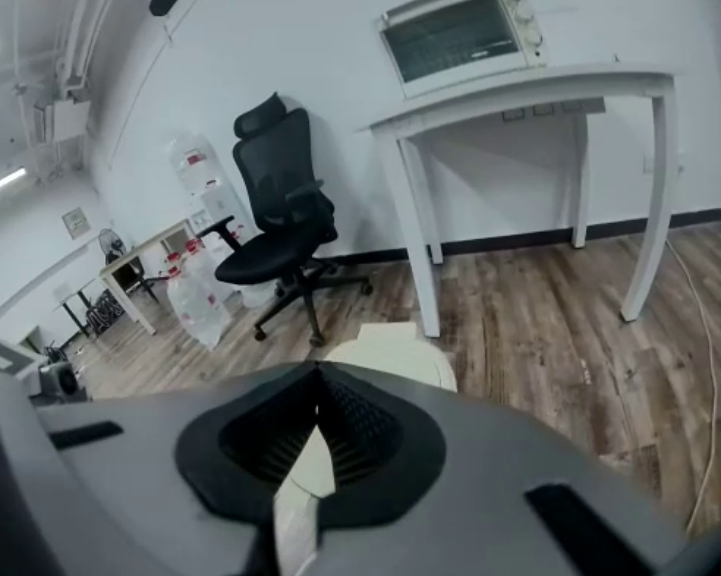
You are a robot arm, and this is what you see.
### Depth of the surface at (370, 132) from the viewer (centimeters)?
I'd say 86.8 cm.

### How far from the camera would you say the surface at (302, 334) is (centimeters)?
Estimated at 103.1 cm.

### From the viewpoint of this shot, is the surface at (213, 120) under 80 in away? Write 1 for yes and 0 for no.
1

